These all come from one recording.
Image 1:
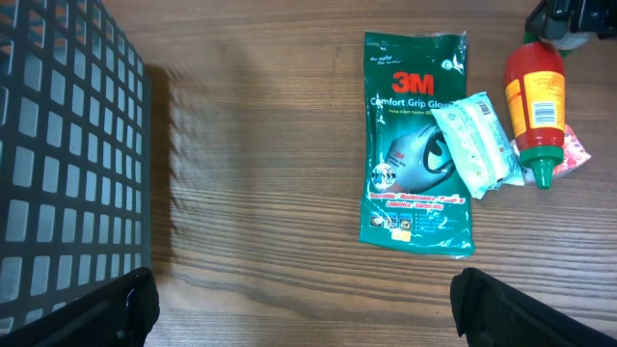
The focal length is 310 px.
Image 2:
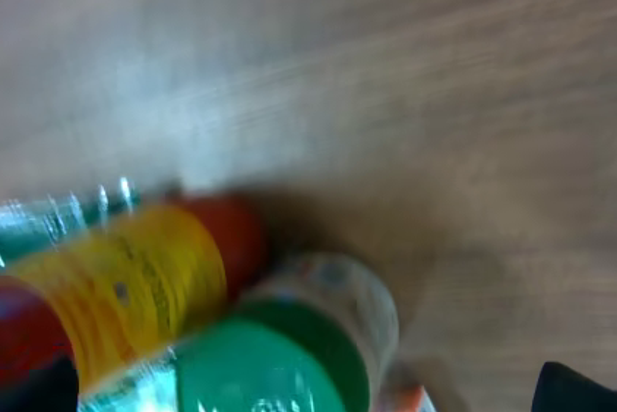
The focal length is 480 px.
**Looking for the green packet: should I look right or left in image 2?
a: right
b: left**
b

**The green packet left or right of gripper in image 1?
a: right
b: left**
a

